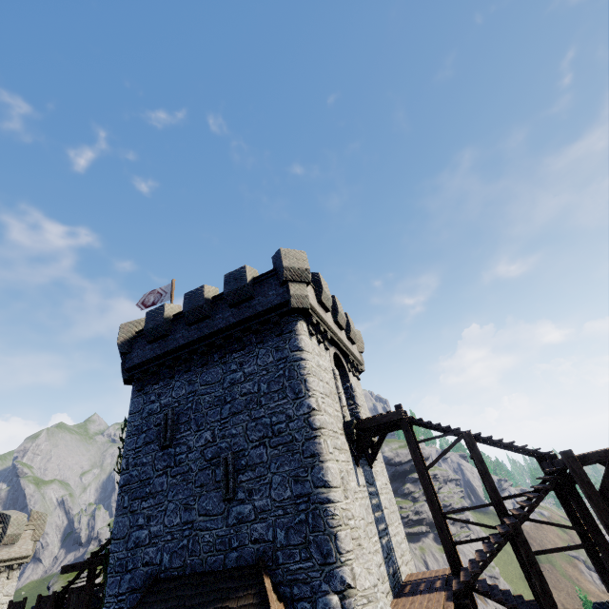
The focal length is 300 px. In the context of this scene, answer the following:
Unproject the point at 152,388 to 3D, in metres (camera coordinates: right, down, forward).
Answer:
(-7.53, 4.18, 15.10)

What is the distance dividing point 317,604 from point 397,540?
7300 millimetres

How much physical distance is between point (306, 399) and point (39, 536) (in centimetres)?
3007

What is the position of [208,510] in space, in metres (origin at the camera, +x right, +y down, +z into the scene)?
(-3.49, 7.53, 11.12)

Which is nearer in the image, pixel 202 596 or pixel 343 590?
pixel 343 590

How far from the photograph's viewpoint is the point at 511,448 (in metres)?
13.1

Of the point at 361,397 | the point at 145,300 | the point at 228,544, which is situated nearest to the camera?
the point at 228,544

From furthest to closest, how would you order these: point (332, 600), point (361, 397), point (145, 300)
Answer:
point (145, 300), point (361, 397), point (332, 600)

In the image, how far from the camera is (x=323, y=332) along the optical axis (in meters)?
15.6

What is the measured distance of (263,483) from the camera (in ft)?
35.3

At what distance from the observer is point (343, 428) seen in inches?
513

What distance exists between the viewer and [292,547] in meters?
9.49

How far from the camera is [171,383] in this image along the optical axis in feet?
48.3

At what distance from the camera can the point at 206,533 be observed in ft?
35.3

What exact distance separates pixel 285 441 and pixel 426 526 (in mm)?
91171

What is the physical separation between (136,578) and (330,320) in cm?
1322

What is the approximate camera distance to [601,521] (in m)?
8.71

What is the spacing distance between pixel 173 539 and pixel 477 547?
98222 millimetres

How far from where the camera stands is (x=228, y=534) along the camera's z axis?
10.5 meters

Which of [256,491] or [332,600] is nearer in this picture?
[332,600]

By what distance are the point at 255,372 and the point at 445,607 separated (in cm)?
962

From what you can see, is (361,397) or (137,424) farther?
(361,397)

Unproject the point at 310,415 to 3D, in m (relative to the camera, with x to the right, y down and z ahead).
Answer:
(0.23, 4.08, 11.20)
